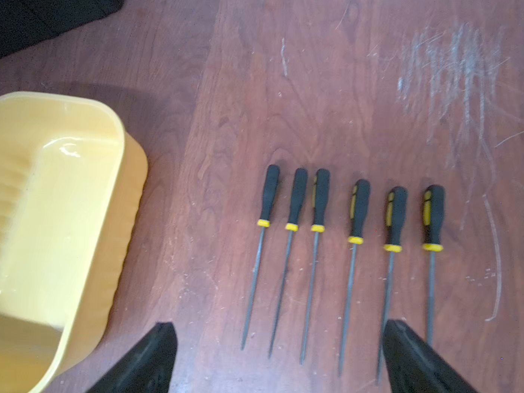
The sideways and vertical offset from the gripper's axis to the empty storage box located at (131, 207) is 5.9 inches to the left and 1.4 inches down.
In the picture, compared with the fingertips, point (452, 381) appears lower.
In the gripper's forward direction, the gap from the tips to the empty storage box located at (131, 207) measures 6.1 inches.
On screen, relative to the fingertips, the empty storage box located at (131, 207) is higher.
